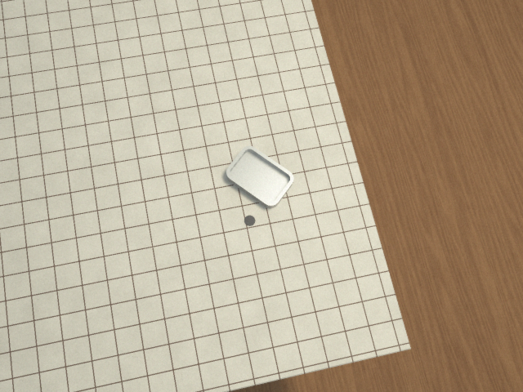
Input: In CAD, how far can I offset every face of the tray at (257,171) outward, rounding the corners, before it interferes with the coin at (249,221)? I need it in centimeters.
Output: 3.1 centimeters
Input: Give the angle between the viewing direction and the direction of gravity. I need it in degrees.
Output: 18 degrees
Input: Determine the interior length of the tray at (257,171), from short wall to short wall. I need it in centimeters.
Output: 11.3 centimeters
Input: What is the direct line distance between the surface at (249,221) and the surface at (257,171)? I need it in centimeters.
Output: 10.8 centimeters
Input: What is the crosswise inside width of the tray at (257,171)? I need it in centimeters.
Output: 7.3 centimeters
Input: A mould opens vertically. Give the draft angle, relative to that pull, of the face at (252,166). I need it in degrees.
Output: 90 degrees
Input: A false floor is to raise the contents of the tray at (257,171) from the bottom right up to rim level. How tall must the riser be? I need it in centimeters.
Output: 1.5 centimeters
